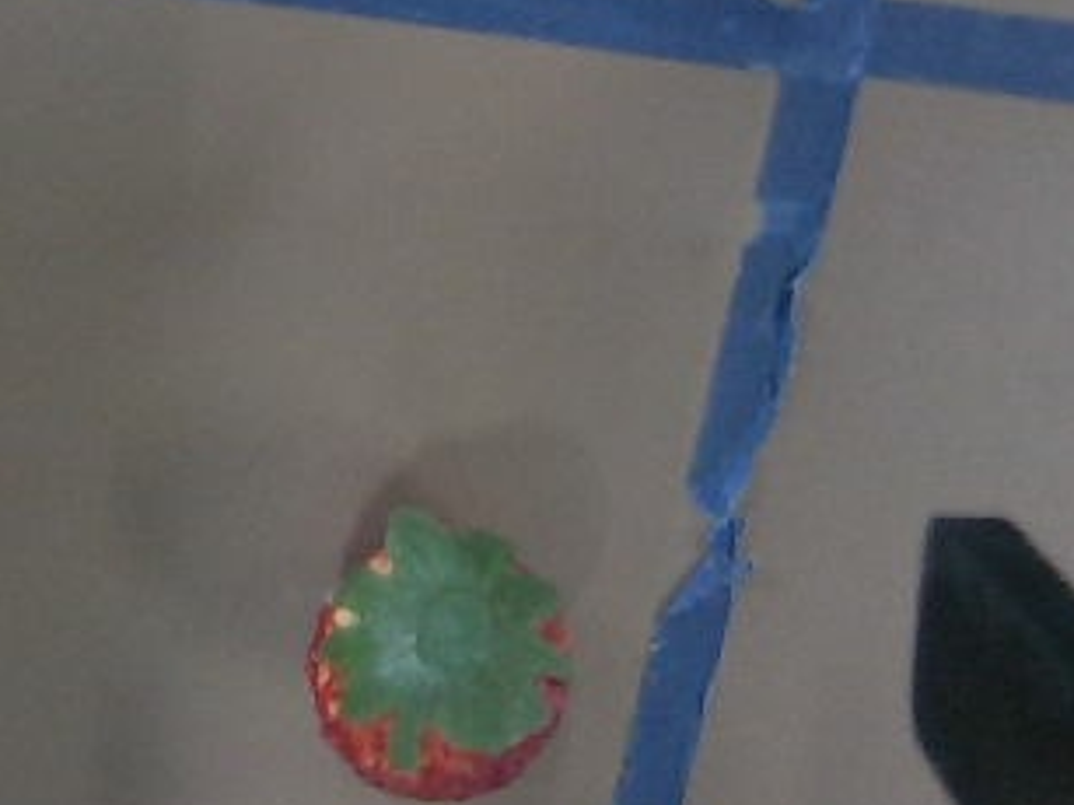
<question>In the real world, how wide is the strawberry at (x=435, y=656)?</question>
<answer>28mm</answer>
